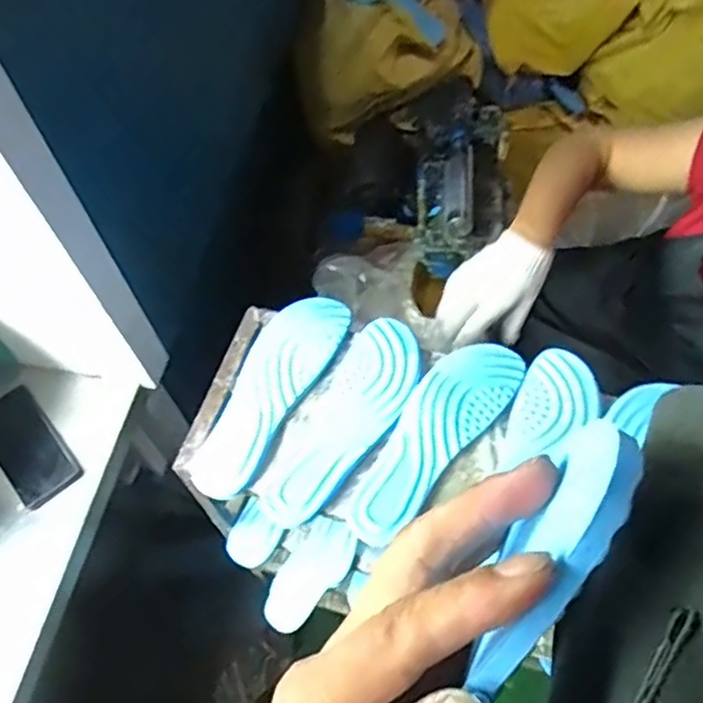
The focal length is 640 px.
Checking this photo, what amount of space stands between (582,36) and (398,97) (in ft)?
1.393

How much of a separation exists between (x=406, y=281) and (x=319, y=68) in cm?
46.9

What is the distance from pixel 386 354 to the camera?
676 mm

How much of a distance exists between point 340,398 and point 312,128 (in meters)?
0.787

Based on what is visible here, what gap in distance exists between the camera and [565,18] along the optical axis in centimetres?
131.8

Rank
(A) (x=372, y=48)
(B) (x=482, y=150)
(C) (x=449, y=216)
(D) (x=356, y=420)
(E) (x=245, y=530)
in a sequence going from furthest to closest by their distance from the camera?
(A) (x=372, y=48) → (B) (x=482, y=150) → (C) (x=449, y=216) → (E) (x=245, y=530) → (D) (x=356, y=420)

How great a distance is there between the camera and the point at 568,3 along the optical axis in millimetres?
1301

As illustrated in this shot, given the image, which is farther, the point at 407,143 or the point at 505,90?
the point at 505,90

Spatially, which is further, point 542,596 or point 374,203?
point 374,203

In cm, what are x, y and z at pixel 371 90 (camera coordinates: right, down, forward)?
(4.0, -51.7, 126.6)

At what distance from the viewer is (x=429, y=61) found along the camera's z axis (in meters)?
1.257

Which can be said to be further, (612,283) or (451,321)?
(612,283)

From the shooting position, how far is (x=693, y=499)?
0.621 ft

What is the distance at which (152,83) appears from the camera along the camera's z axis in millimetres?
861

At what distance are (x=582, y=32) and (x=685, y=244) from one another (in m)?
0.624

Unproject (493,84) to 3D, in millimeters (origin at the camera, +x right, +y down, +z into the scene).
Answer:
(306, -574, 1379)

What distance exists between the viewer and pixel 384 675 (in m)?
0.185

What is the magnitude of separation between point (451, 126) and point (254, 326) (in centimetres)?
57.6

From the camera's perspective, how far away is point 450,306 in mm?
805

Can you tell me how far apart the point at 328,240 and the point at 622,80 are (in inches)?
31.02

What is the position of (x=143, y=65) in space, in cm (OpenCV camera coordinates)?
(-27.2, -37.2, 83.4)

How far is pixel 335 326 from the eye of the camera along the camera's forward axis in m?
0.695

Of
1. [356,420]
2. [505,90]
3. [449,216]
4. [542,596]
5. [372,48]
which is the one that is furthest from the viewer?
[505,90]
